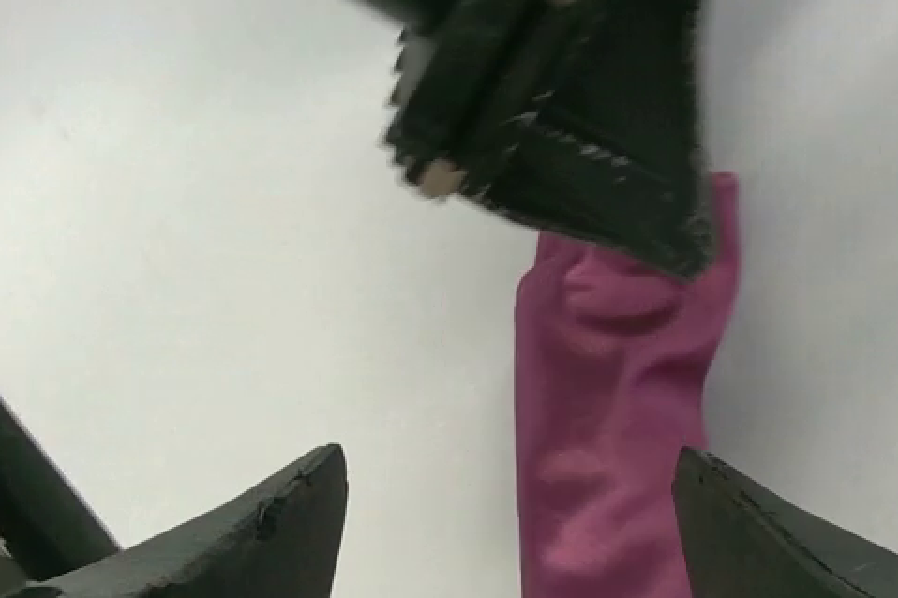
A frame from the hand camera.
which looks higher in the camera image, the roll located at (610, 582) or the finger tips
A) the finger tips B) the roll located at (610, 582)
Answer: A) the finger tips
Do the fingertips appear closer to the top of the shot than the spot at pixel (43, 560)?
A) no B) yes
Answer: B) yes
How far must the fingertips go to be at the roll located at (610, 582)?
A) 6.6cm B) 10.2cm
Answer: B) 10.2cm
